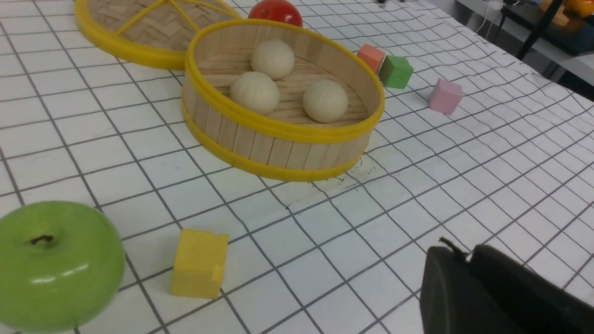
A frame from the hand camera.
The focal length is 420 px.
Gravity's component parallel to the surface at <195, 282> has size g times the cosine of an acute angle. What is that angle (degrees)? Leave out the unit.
1
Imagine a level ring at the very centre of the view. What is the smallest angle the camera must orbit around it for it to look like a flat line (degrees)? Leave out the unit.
39
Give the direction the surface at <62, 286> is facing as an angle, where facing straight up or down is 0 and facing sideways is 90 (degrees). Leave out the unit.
52
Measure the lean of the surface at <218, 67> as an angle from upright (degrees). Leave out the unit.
85
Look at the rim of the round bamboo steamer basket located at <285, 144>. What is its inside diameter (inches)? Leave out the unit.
8.4
